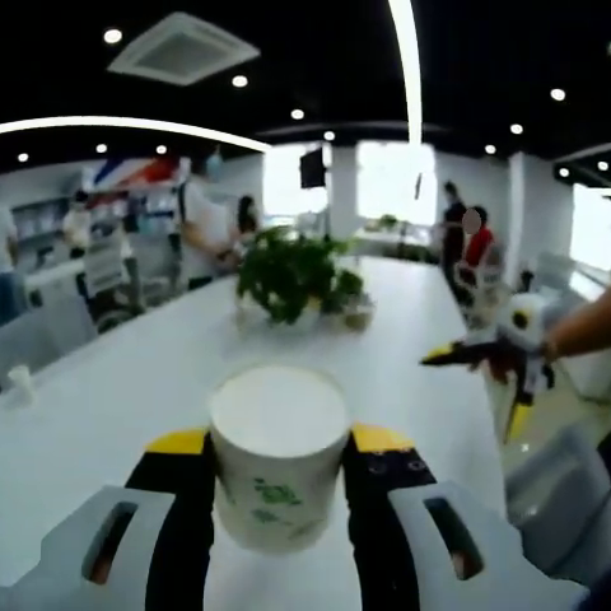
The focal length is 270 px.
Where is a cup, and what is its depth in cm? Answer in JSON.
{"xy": [278, 455], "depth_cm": 7.3}
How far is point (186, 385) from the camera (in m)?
0.610
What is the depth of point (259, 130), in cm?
447.7
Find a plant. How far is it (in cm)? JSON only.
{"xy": [293, 273], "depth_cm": 68.7}
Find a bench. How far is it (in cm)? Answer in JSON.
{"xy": [130, 383], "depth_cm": 60.7}
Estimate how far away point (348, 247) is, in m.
0.766
